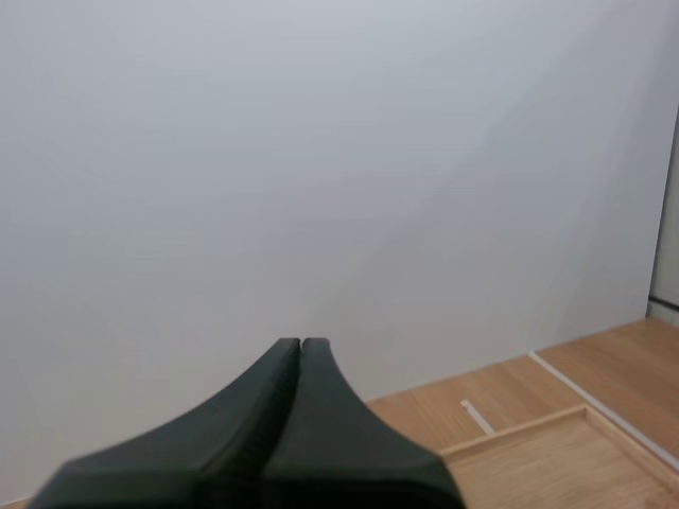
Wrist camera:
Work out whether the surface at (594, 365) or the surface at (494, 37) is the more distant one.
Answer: The surface at (594, 365).
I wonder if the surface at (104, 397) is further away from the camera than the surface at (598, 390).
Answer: No.
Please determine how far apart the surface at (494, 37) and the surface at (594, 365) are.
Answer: 51.4 cm.
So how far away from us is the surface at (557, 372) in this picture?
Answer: 64.5 cm.
